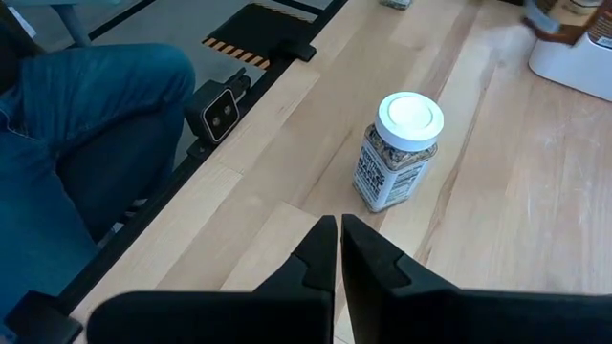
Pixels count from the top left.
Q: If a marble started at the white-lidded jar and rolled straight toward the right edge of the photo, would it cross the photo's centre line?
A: no
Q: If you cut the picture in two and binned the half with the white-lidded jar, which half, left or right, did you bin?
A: right
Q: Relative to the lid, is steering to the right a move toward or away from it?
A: toward
